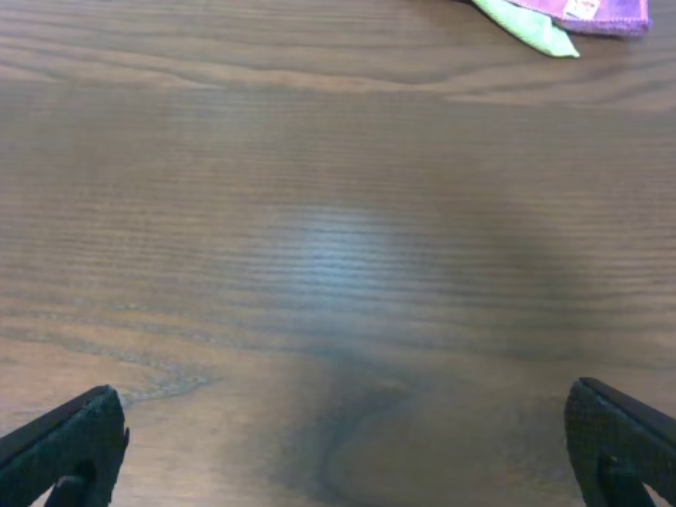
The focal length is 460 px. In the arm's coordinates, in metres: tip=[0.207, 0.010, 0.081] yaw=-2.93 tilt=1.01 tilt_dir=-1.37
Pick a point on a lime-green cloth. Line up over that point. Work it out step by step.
Lime-green cloth: at (527, 23)
Where the gripper would land: (328, 477)
Gap right in the picture ≈ 0.129 m
Gap up in the picture ≈ 0.275 m
Picture right, in the arm's axes = (cos(yaw), sin(yaw)) = (cos(-2.93), sin(-2.93)) = (-0.978, -0.210)
Picture up, in the arm's axes = (-sin(yaw), cos(yaw)) = (0.210, -0.978)
Move = gap right * picture right + gap up * picture up = 0.129 * (-0.978, -0.210) + 0.275 * (0.210, -0.978) = (-0.068, -0.296) m
Target = tip + move = (0.207, 0.010) + (-0.068, -0.296) = (0.139, -0.286) m
Length of the move = sqrt((-0.068)^2 + (-0.296)^2) = 0.304 m
Lined up before the move (within 0.02 m)? 0.304 >= 0.02, so no
